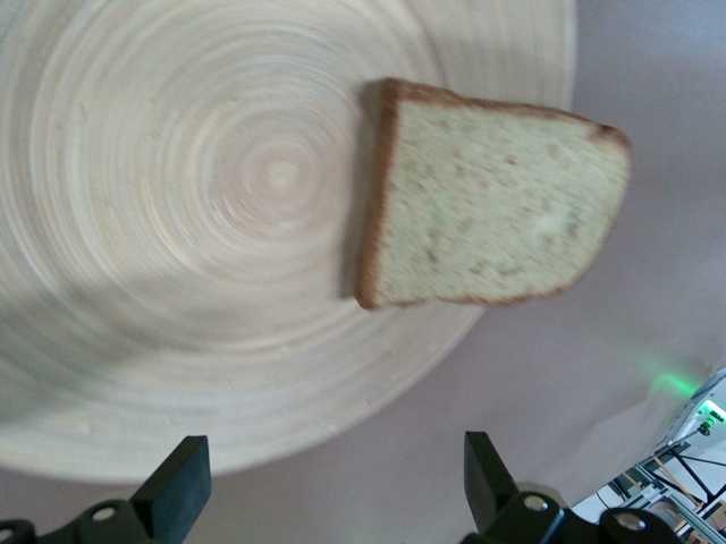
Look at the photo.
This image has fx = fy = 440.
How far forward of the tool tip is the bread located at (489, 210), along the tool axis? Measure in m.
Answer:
Around 0.074 metres to go.
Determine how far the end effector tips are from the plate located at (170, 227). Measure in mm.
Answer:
Around 117 millimetres to the plate located at (170, 227).
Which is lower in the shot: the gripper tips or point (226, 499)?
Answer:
In the shot, point (226, 499) appears lower than the gripper tips.
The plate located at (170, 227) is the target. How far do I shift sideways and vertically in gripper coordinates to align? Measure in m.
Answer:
You'd move 0.076 metres left and 0.081 metres up.
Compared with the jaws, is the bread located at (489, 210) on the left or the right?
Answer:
Right, I think.
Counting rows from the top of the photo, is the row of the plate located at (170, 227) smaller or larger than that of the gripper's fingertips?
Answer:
The row number is smaller for the plate located at (170, 227).
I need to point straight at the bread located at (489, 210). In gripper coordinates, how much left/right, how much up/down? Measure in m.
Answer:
Move 0.074 metres right and 0.091 metres up.
